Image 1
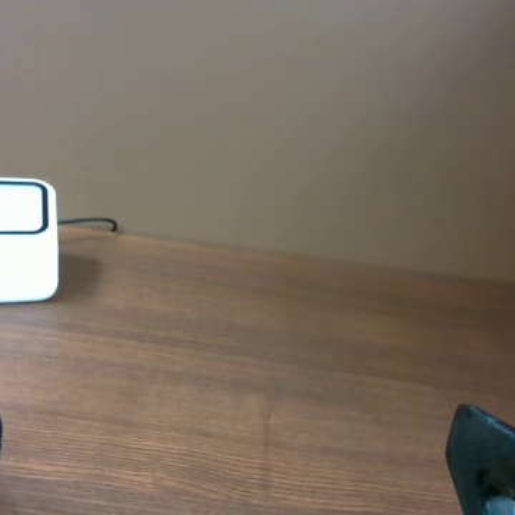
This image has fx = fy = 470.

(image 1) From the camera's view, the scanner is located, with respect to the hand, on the left.
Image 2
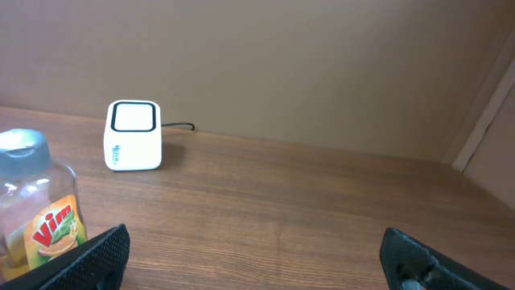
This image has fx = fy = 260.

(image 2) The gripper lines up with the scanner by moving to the left.
